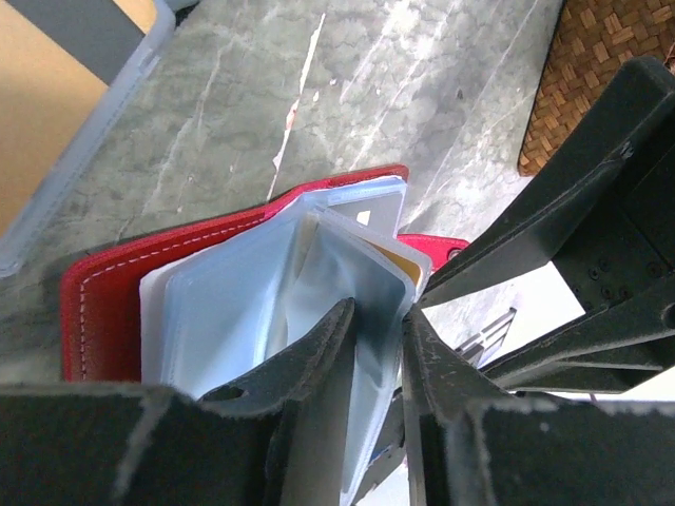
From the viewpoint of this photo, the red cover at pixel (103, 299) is 11.4 centimetres away.
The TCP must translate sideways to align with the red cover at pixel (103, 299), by 6.8 centimetres left.
